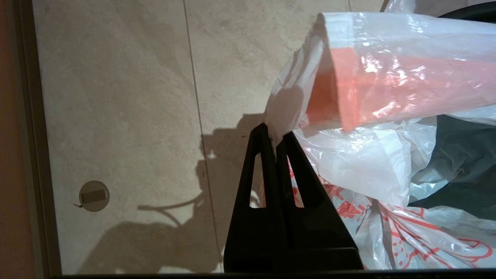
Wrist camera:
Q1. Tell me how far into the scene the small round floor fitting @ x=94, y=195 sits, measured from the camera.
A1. 47.3 cm

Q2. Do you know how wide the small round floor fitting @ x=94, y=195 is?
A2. 5.9 cm

